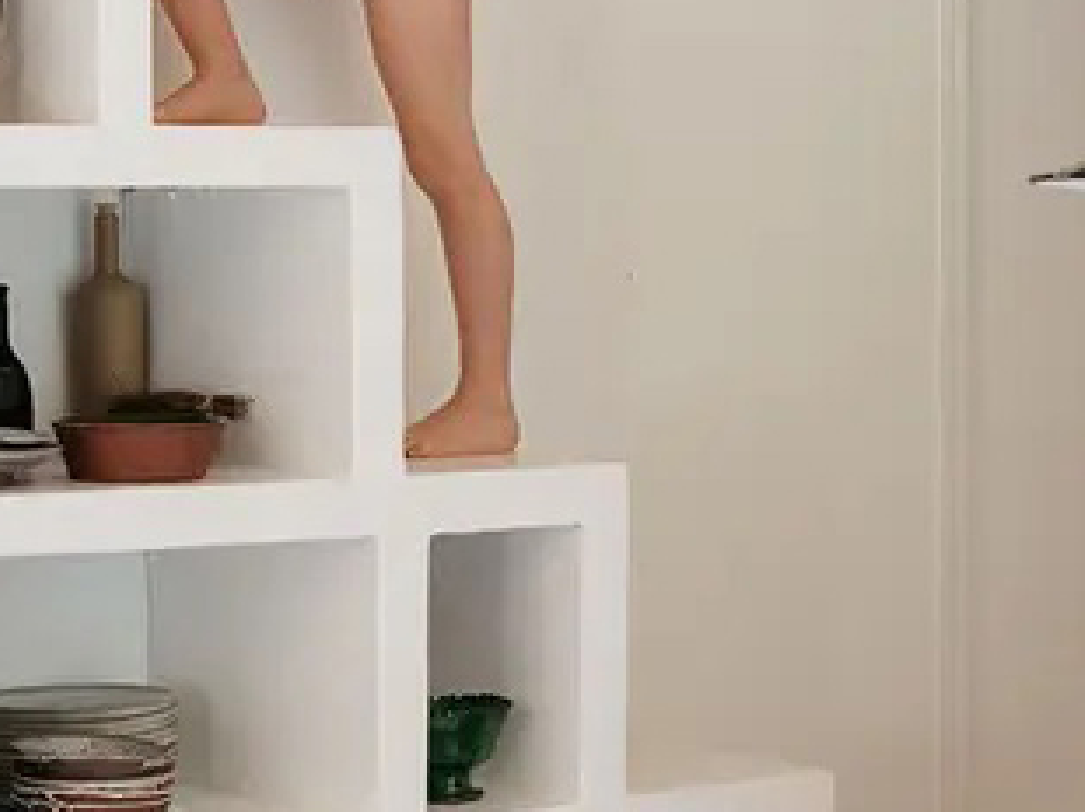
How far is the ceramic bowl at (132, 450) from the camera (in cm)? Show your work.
Edge pixels: (61, 450), (221, 450)
Actual span ~ 18.0 cm
Span in the image = 221 - 61 = 160 px
Focal length ~ 4130 px
Depth = focal length * actual span / span in the image = 4130 * 18.0 / 160 = 464.6 cm
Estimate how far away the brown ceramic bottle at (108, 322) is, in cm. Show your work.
Edge pixels: (108, 199), (108, 414)
Actual span ~ 25.7 cm
Span in the image = 414 - 199 = 215 px
Depth = focal length * actual span / span in the image = 4130 * 25.7 / 215 = 493.7 cm
